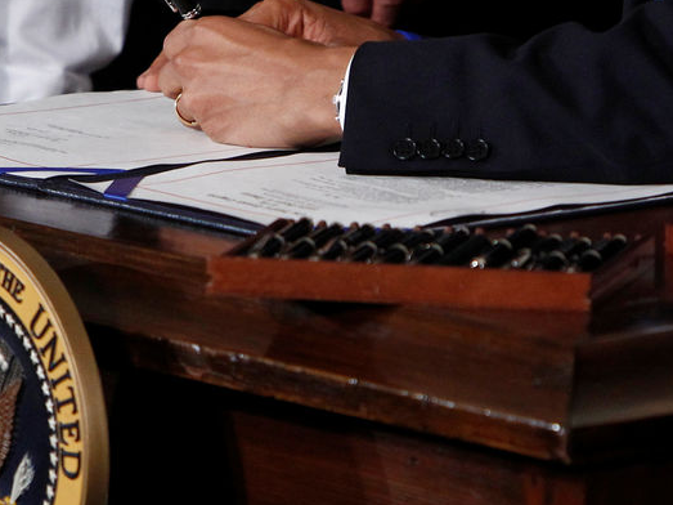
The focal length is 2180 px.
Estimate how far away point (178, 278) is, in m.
1.684
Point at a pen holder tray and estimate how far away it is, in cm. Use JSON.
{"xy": [424, 271], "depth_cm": 157.9}
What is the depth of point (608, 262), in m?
1.618
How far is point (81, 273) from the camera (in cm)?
171.7
